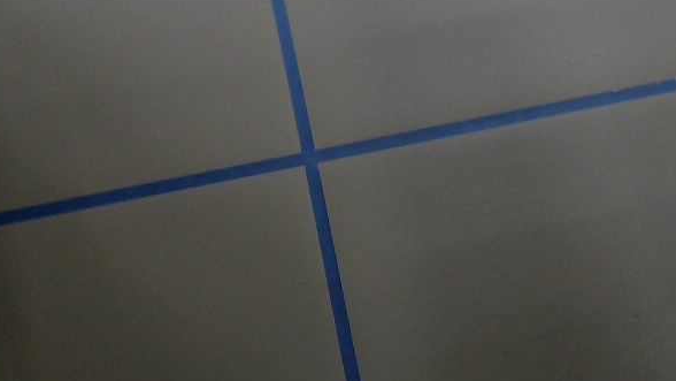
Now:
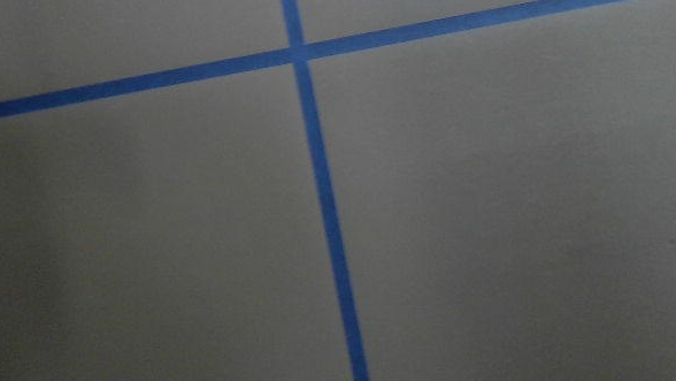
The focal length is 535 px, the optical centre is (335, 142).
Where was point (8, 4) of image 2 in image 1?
[61, 117]
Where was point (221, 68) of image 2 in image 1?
[243, 171]
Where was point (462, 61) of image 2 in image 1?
[449, 163]
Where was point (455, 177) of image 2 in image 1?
[446, 263]
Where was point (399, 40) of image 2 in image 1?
[395, 146]
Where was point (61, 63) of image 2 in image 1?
[105, 168]
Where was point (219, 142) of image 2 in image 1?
[240, 235]
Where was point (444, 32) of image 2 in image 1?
[432, 138]
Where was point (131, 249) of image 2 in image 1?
[162, 332]
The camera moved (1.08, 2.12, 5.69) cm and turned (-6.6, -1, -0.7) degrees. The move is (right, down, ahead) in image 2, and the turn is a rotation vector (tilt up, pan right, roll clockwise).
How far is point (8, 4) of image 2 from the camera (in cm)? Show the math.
Match in image 1: (61, 117)
Lens distortion: small
Without the rotation = (61, 117) rotated by (6.6, 1, 0.7) degrees = (70, 52)
Disparity in x = 70 - 8 = 62 px
Pixels from centre = 70 - 335 = -265 px
Depth = (focal length * move right - pixels from centre * move ahead) / disparity = (535 * 1.08 - (-265) * 5.69) / 62 = (577.8 - (-1507.85)) / 62 = 2085.65 / 62 = 33.6 cm
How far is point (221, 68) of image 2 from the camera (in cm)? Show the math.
Match in image 1: (243, 171)
Lens distortion: small
Without the rotation = (243, 171) rotated by (6.6, 1, 0.7) degrees = (253, 108)
Disparity in y = 108 - 68 = 40 px
Pixels from centre = 108 - 142 = -34 px
Depth = (focal length * move down - pixels from centre * move ahead) / disparity = (535 * 2.12 - (-34) * 5.69) / 40 = (1134.2 - (-193.46)) / 40 = 1327.66 / 40 = 33.2 cm
